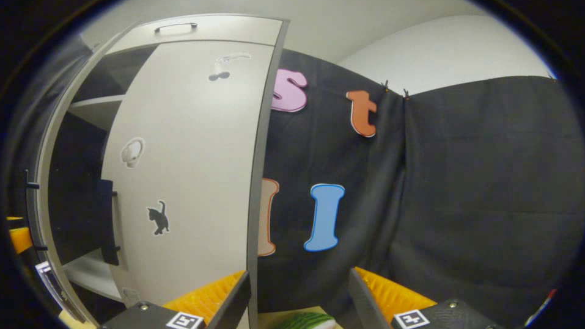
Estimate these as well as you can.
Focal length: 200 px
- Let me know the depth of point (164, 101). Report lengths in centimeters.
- around 25.4 cm
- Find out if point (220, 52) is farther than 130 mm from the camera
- yep
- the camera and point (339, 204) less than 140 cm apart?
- yep
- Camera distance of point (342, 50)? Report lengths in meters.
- around 1.818 m
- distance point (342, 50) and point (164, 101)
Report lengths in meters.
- around 2.200 m
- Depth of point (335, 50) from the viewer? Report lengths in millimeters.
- around 1828 mm
